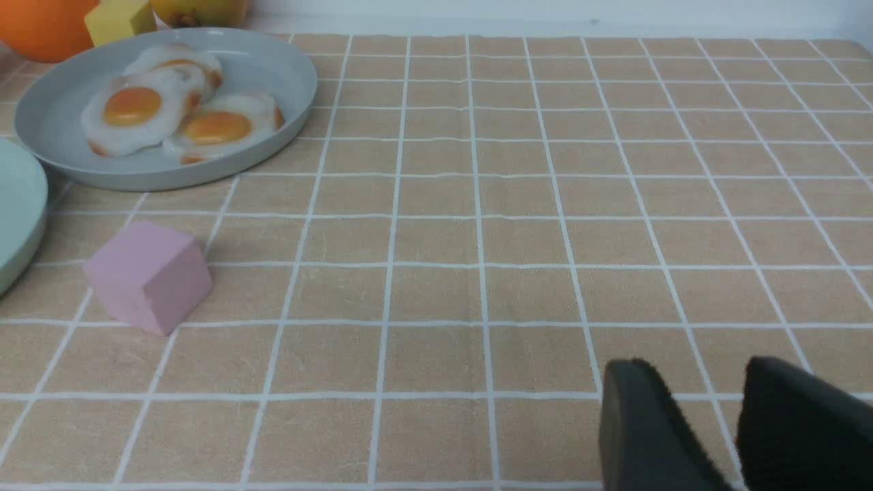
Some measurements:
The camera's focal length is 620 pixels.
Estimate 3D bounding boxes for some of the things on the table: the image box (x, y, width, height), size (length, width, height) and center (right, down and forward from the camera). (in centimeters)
pink cube: [83, 221, 129, 115]; [3.6, 3.6, 3.4]; [-12.9, 1.7, 28.7] cm

